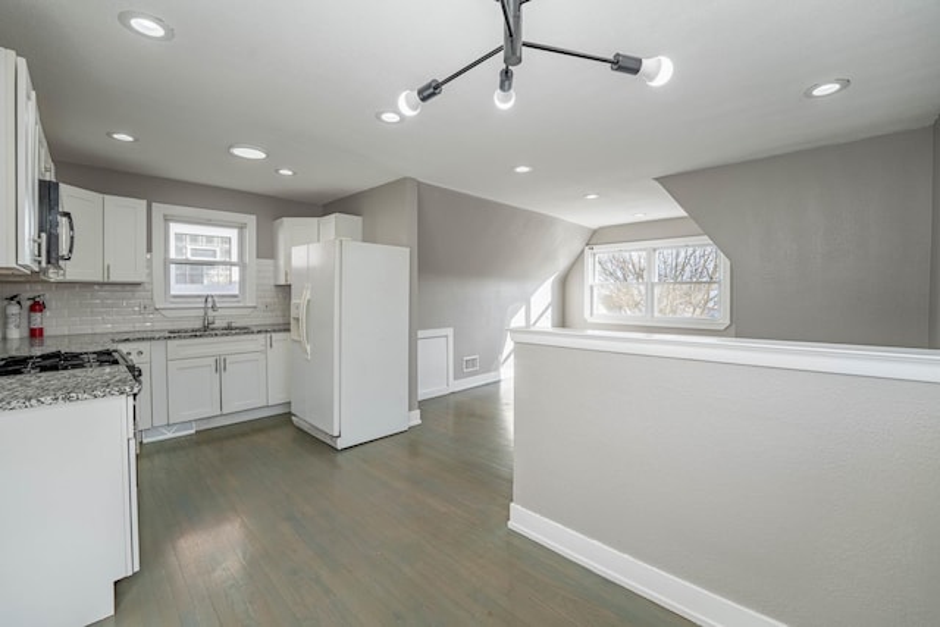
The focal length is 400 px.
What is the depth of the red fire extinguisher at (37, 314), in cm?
329.5
